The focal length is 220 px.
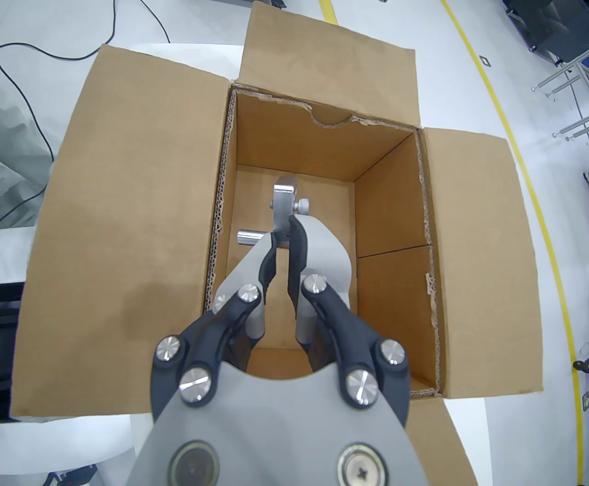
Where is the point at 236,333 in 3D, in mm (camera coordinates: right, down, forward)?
(-17, 35, 77)

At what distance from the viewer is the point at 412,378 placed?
0.235 m

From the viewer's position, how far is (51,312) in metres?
0.139

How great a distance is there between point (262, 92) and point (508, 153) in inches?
12.69

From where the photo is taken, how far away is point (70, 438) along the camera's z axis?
0.419m

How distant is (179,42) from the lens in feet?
3.406

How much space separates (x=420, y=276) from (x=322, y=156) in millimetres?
216

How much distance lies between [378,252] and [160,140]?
0.305m

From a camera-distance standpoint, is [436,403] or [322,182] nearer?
[436,403]

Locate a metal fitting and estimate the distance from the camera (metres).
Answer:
(285,193), 0.122 metres

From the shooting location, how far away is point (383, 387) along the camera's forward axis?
6.0 cm

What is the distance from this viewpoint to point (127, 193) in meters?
0.170

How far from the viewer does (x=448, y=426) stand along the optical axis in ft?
0.594

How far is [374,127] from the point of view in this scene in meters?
0.268

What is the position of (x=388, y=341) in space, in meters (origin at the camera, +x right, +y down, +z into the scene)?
(0.034, 0.035, 0.070)

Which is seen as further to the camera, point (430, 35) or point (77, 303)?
point (430, 35)

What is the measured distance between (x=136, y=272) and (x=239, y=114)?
0.674 ft
